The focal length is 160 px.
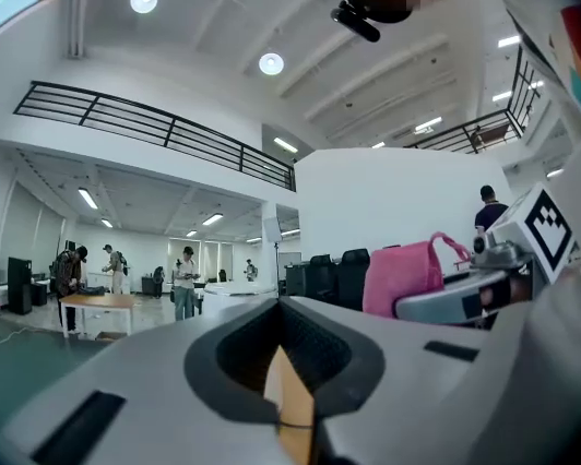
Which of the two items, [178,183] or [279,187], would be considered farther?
[279,187]

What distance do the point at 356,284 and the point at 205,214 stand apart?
418.8cm

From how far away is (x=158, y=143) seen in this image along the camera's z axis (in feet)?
7.305

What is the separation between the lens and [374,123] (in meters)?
5.378

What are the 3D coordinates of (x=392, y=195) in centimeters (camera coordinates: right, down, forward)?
(202.0, -68.3, 294.1)

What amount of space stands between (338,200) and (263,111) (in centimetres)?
345.1

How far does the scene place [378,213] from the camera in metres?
3.076

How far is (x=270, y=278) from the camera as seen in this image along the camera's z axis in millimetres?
3466

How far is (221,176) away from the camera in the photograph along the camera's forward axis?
2971 millimetres

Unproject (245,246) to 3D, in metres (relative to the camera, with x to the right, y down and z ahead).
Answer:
(-1.953, 0.611, 6.972)

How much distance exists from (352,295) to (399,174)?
249.4cm

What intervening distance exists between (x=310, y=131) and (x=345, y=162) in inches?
118.50

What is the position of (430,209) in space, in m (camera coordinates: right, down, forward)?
(2.559, -0.368, 2.511)

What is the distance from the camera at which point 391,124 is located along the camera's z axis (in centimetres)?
533.1

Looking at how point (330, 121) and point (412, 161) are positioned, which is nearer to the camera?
point (412, 161)

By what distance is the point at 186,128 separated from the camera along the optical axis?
260.9 cm

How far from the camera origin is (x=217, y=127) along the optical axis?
3.237 meters

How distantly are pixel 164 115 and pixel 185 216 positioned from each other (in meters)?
2.888

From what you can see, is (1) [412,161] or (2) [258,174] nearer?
(1) [412,161]

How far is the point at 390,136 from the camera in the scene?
5.690 metres

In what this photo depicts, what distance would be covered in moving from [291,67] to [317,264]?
18.034ft
